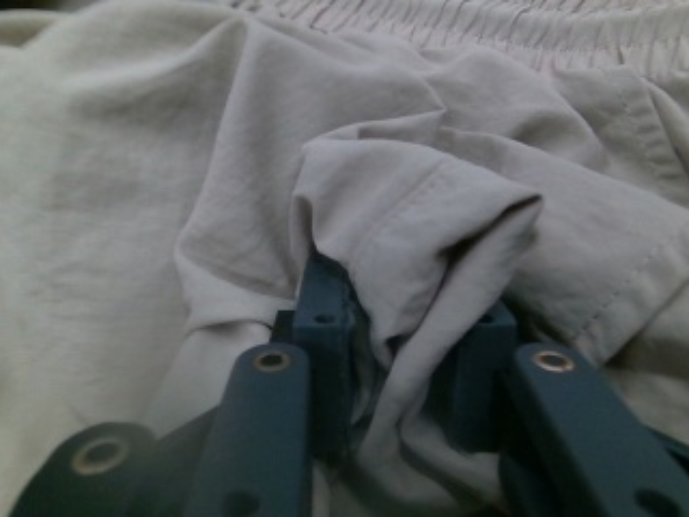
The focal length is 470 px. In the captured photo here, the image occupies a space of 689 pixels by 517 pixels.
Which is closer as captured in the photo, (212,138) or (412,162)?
(412,162)

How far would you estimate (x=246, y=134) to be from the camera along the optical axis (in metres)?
0.114

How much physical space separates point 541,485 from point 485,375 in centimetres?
1.8

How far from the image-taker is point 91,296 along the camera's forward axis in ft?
0.384

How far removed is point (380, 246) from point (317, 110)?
5.3 centimetres

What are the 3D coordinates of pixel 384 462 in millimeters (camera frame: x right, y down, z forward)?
(7, 36, 82)

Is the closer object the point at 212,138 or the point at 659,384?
the point at 659,384

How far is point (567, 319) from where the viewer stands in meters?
0.087

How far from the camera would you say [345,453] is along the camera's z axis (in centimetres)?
7.8

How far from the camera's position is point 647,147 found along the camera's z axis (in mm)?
134

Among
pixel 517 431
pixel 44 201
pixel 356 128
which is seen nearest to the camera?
pixel 517 431

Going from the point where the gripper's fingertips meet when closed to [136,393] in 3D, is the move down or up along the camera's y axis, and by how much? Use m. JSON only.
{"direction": "down", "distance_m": 0.025}

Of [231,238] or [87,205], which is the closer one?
[231,238]

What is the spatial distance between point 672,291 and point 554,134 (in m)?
0.065

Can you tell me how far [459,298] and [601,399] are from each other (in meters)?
0.025

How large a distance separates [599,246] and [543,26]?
0.121 meters

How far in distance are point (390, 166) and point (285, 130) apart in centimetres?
4.0

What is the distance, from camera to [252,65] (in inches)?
4.65

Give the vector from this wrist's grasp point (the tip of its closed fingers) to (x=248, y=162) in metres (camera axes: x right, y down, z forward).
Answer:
(-0.032, -0.030, 0.000)

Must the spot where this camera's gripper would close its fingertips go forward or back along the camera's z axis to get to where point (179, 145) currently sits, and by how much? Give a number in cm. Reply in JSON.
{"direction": "forward", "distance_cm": 3.4}

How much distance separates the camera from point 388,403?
7.8 centimetres

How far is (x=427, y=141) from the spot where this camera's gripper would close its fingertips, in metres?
0.037

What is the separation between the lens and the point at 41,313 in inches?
4.59

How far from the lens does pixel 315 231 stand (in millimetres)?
92

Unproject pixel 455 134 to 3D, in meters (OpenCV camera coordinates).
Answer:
(0.028, -0.031, 0.118)

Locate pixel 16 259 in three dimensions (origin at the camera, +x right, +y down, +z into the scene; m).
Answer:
(-0.090, 0.000, 0.128)

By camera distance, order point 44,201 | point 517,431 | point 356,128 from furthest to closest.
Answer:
1. point 44,201
2. point 356,128
3. point 517,431
